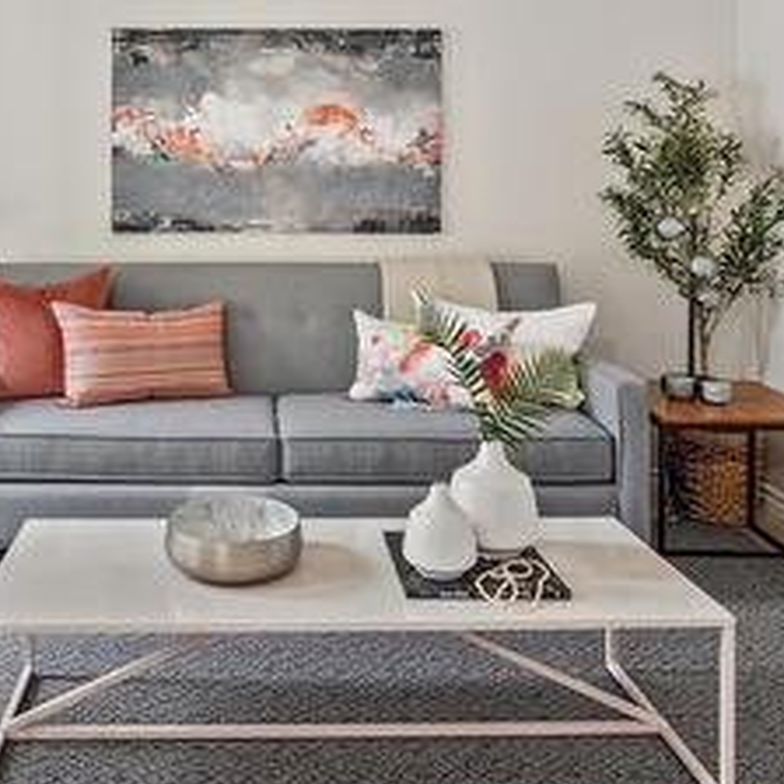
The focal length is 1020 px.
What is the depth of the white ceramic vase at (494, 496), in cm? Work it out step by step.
Endpoints: (478, 446), (533, 545)
Real size ≈ 23.8 cm
Apparent size = √((533 - 478)² + (545 - 446)²) = 113 px
Depth = focal length · real size / apparent size = 1020 · 23.8 / 113 = 214.8 cm
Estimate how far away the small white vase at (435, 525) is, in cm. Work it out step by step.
Endpoints: (439, 482), (439, 580)
Real size ≈ 19.6 cm
Apparent size = 580 - 482 = 98 px
Depth = focal length · real size / apparent size = 1020 · 19.6 / 98 = 204.0 cm
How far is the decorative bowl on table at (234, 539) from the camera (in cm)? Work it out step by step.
Endpoints: (165, 539), (303, 539)
Real size ≈ 27.7 cm
Apparent size = 303 - 165 = 138 px
Depth = focal length · real size / apparent size = 1020 · 27.7 / 138 = 204.7 cm
